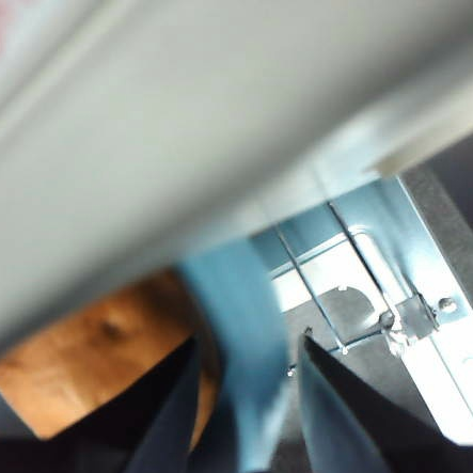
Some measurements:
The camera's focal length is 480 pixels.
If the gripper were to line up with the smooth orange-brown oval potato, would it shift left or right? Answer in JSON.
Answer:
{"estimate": "left"}
